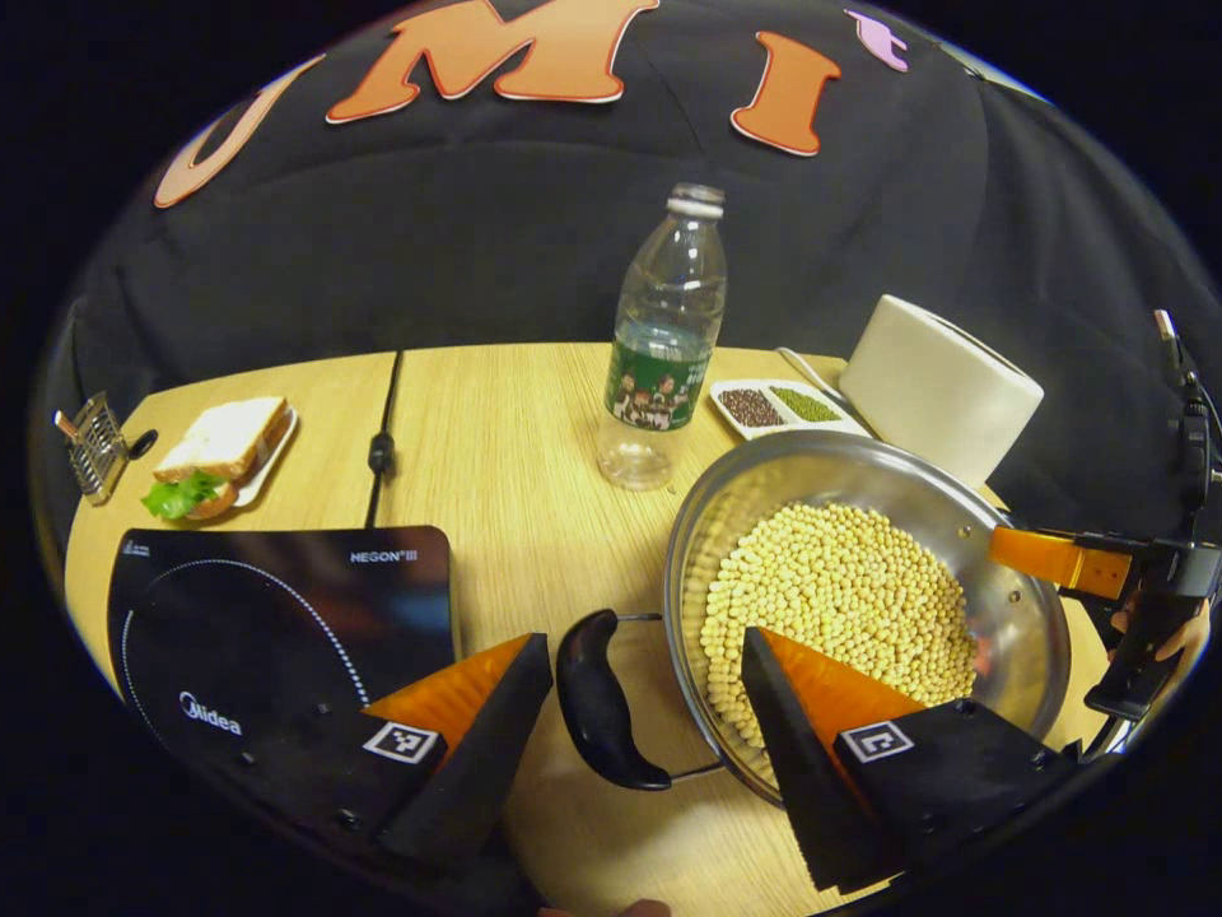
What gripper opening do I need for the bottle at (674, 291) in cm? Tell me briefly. It measures about 5.9 cm.
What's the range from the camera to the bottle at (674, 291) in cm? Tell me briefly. Close to 20.4 cm.
